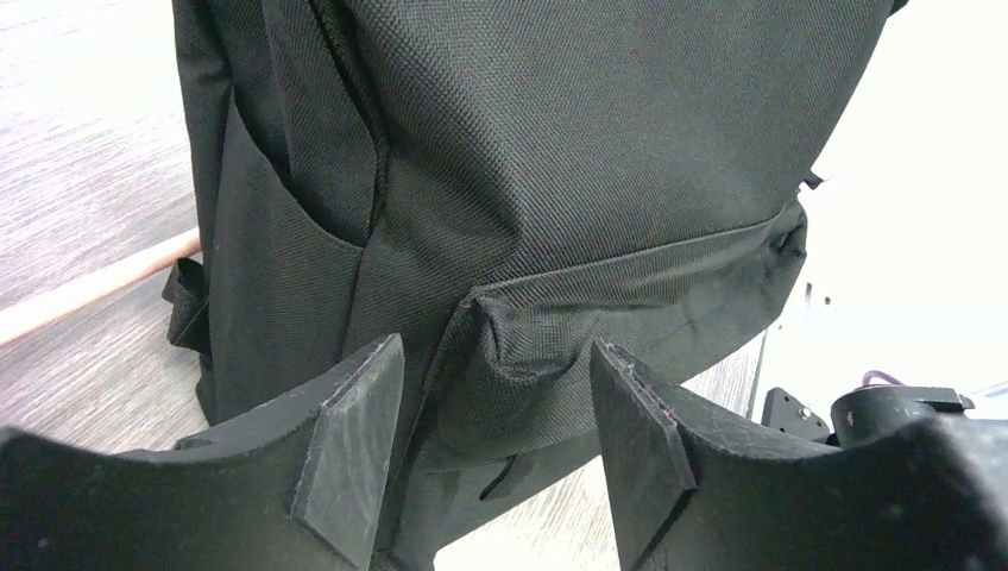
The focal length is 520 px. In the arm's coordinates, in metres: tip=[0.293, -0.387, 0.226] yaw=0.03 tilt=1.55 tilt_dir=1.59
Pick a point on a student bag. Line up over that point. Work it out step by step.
Student bag: pixel (558, 180)
Going straight down, the gripper lands at: (493, 350)
Error right in the picture ~ 0.002 m
Error up in the picture ~ 0.030 m
Picture right, in the arm's axes = (cos(yaw), sin(yaw)) = (cos(0.03), sin(0.03)) = (1.000, 0.030)
Picture up, in the arm's axes = (-sin(yaw), cos(yaw)) = (-0.030, 1.000)
Move = error right * picture right + error up * picture up = 0.002 * (1.000, 0.030) + 0.030 * (-0.030, 1.000) = (0.001, 0.030) m
New position = tip + move = (0.293, -0.387) + (0.001, 0.030) = (0.294, -0.357) m
Length of the move = sqrt(0.001**2 + 0.030**2) = 0.030 m
Lined up before moving (within 0.02 m)? 0.030 >= 0.02, so no
